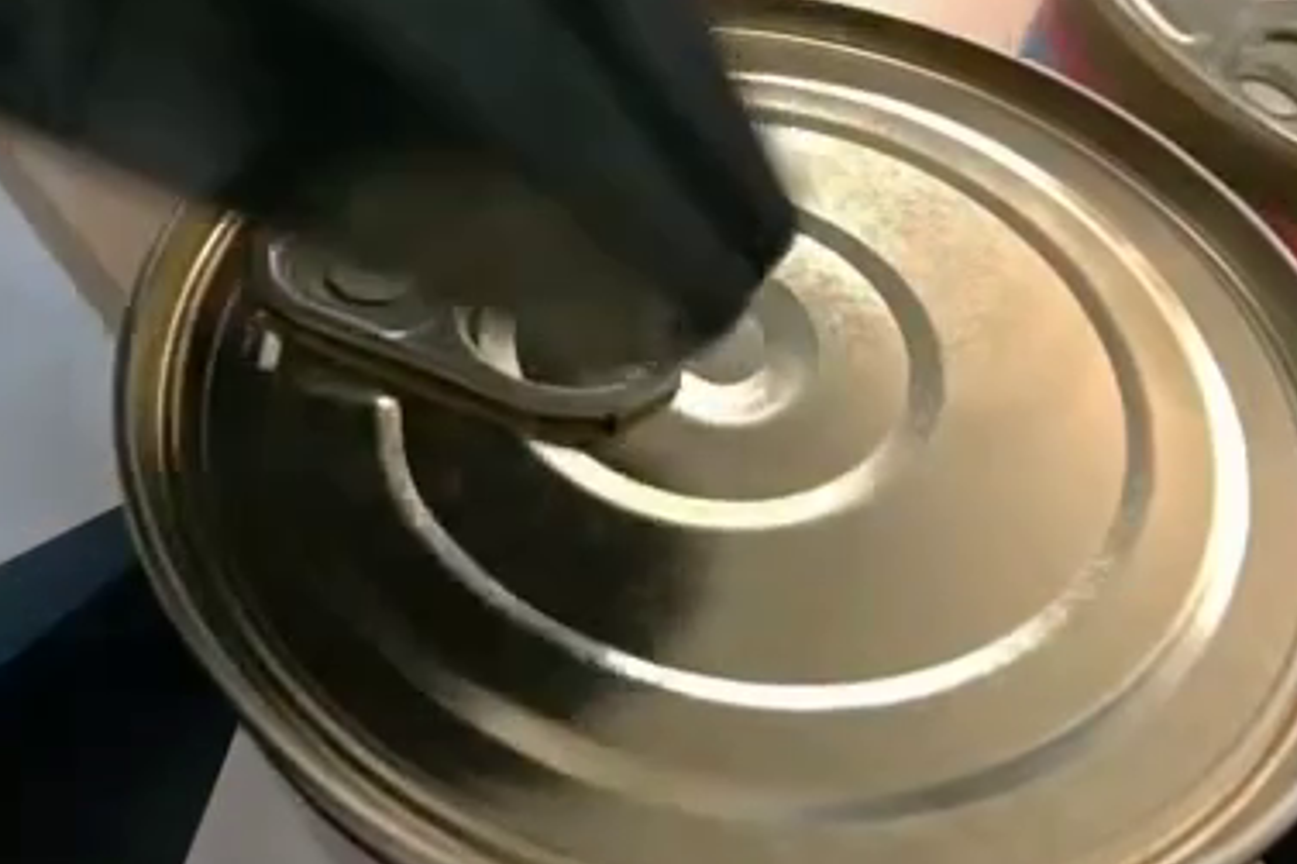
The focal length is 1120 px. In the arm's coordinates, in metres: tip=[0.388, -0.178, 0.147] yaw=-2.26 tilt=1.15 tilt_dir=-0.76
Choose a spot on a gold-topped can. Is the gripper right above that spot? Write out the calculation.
Gold-topped can: pixel (834, 493)
Where the gripper would land: (732, 510)
Error right in the image ≈ 0.000 m
Error up in the image ≈ -0.017 m
Image right, in the arm's axes = (cos(yaw), sin(yaw)) = (cos(-2.26), sin(-2.26)) = (-0.636, -0.772)
Image up, in the arm's axes = (-sin(yaw), cos(yaw)) = (0.772, -0.636)
Move = error right · image right + error up · image up = 0.000 · (-0.636, -0.772) + (-0.017) · (0.772, -0.636) = (-0.013, 0.011) m
Goal = tip + move = (0.388, -0.178) + (-0.013, 0.011) = (0.375, -0.167) m
Length of the move = √((-0.013)² + 0.011²) = 0.017 m
Lined up (within 0.02 m)? 0.017 < 0.02, so yes
